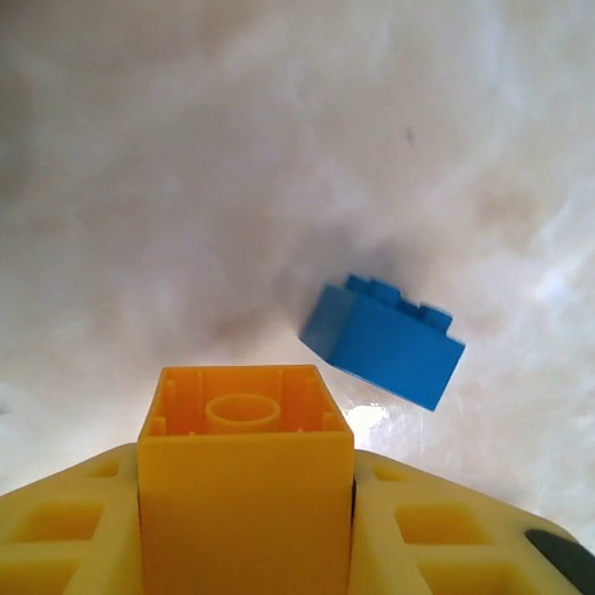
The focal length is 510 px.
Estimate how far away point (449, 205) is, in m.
0.155
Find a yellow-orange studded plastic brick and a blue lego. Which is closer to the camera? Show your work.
Yellow-orange studded plastic brick: at (247, 447), depth ≈ 7.4 cm
Blue lego: at (387, 339), depth ≈ 12.5 cm
Compare the depths: 7.4 < 12.5
Closer to the camera: yellow-orange studded plastic brick
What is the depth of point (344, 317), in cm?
12.7
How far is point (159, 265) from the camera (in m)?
0.146
